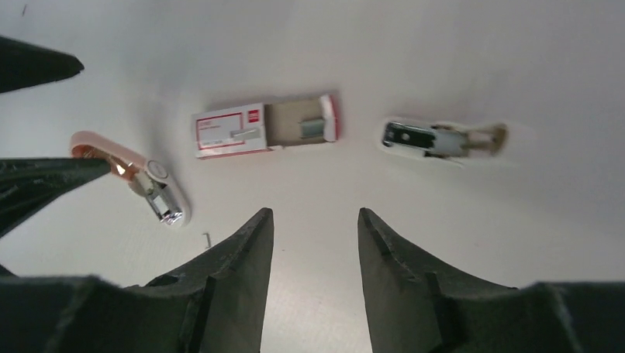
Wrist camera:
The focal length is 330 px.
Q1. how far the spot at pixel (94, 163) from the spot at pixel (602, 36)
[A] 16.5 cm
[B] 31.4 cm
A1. B

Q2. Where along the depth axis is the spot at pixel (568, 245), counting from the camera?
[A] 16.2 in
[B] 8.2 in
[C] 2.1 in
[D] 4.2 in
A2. B

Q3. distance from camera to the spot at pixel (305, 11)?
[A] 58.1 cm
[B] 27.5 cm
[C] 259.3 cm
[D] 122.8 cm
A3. B

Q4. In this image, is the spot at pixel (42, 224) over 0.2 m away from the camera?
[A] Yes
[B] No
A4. A

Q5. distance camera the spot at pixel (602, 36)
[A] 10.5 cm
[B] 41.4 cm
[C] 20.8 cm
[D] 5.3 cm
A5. C

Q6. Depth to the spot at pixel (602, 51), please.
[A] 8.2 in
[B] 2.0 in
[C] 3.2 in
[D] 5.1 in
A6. A

